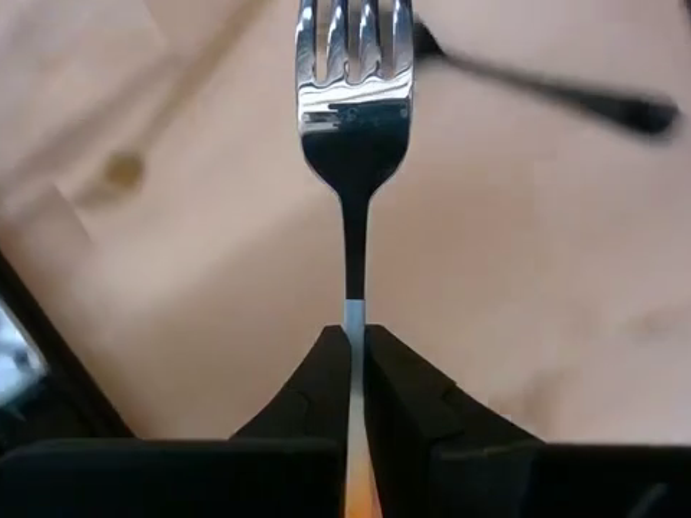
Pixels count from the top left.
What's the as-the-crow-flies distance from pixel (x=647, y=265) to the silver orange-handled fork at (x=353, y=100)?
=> The distance is about 20.7 centimetres.
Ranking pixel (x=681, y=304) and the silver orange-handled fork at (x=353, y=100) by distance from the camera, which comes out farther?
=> Pixel (x=681, y=304) is deeper.
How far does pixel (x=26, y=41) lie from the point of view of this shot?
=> Roughly 24.7 centimetres from the viewpoint.
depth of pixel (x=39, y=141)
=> 25.8 centimetres, roughly.
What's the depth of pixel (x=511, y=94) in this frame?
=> That's 22.6 centimetres.
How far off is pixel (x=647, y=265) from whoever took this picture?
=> About 23.5 centimetres from the camera.
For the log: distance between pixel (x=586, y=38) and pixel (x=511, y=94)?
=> It's about 3.8 centimetres.
